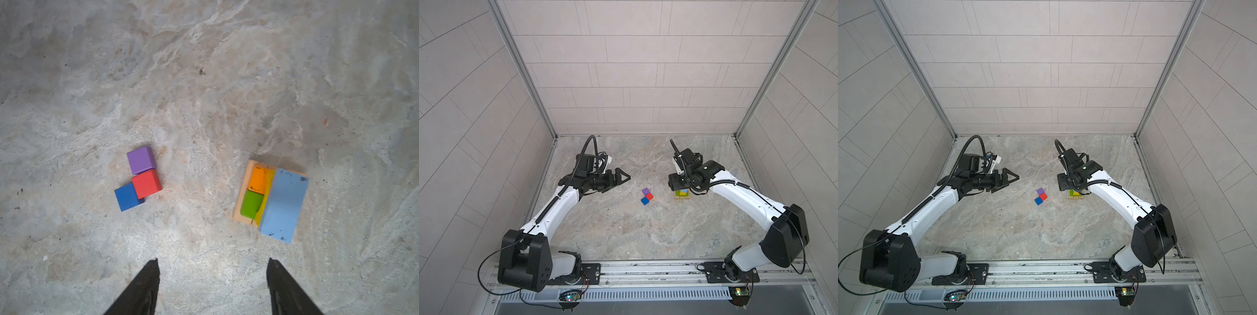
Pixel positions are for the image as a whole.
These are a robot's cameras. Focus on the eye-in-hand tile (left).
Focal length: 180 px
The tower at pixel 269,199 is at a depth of 7 inches.
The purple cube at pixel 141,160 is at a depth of 9 inches.
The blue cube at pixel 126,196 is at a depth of 9 inches.
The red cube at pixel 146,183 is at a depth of 9 inches.
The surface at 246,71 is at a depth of 10 inches.
